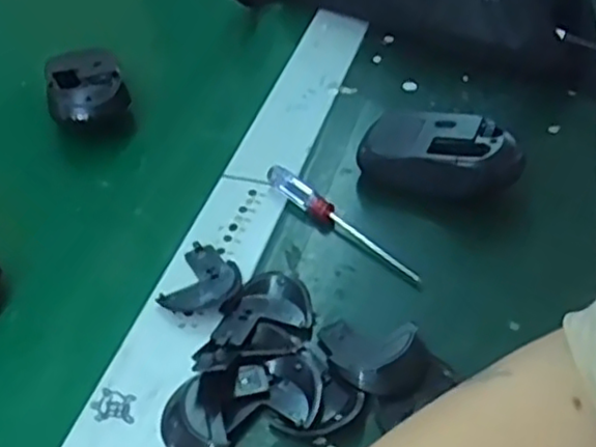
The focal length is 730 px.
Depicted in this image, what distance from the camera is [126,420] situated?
357mm

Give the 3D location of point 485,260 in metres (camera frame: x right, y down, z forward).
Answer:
(0.114, 0.023, 0.437)

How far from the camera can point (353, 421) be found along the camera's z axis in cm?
34.7

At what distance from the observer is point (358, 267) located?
428mm

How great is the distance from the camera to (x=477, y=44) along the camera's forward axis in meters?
0.552

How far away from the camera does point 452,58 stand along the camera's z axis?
1.901 ft

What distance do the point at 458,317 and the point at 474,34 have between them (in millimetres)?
256

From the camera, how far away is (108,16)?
1025 millimetres

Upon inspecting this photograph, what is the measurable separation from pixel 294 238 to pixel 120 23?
703 millimetres

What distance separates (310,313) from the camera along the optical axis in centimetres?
39.6

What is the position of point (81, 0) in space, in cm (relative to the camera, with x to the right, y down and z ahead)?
(-29.3, -30.2, 101.0)

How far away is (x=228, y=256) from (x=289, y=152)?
103 mm

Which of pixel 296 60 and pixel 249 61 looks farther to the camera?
pixel 249 61

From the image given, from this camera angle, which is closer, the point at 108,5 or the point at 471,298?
the point at 471,298

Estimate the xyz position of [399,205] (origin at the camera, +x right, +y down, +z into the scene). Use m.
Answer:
(0.066, -0.011, 0.467)

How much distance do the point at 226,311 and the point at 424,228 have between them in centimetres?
14.0

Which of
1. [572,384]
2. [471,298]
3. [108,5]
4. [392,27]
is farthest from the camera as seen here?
[108,5]

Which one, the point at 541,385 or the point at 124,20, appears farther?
the point at 124,20

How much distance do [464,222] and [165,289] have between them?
0.618 ft

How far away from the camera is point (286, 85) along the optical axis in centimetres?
55.7

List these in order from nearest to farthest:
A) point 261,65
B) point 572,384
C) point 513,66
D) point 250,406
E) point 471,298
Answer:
point 572,384 < point 250,406 < point 471,298 < point 513,66 < point 261,65

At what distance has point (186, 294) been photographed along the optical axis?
16.14 inches

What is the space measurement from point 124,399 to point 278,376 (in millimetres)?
76
